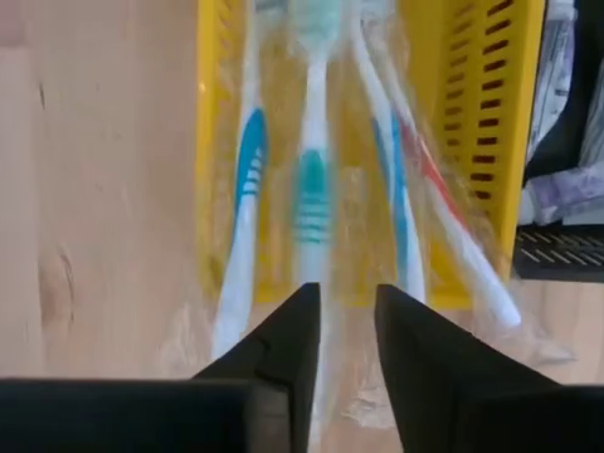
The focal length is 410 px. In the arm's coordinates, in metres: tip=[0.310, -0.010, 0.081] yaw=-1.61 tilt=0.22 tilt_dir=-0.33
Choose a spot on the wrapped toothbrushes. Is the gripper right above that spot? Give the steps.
Wrapped toothbrushes: pixel (312, 189)
Where the gripper would land: (340, 267)
Gap right in the image ≈ -0.010 m
Gap up in the image ≈ 0.028 m
Image right, in the arm's axes = (cos(yaw), sin(yaw)) = (cos(-1.61), sin(-1.61)) = (-0.039, -0.999)
Image up, in the arm's axes = (-sin(yaw), cos(yaw)) = (0.999, -0.039)
Move = gap right × image right + gap up × image up = -0.010 × (-0.039, -0.999) + 0.028 × (0.999, -0.039) = (0.028, 0.009) m
Goal = tip + move = (0.310, -0.010) + (0.028, 0.009) = (0.338, -0.001) m
Length of the move = √(0.028² + 0.009²) = 0.029 m
Lined up (within 0.02 m)? 0.029 ≥ 0.02, so no
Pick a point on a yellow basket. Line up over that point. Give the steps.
Yellow basket: pixel (505, 113)
Where the gripper would land: (340, 267)
Gap right in the image ≈ 0.060 m
Gap up in the image ≈ 0.054 m
Image right, in the arm's axes = (cos(yaw), sin(yaw)) = (cos(-1.61), sin(-1.61)) = (-0.039, -0.999)
Image up, in the arm's axes = (-sin(yaw), cos(yaw)) = (0.999, -0.039)
Move = gap right × image right + gap up × image up = 0.060 × (-0.039, -0.999) + 0.054 × (0.999, -0.039) = (0.052, -0.062) m
Goal = tip + move = (0.310, -0.010) + (0.052, -0.062) = (0.362, -0.072) m
Length of the move = √(0.052² + (-0.062)²) = 0.081 m
Already lined up (within 0.02 m)? 0.081 ≥ 0.02, so no
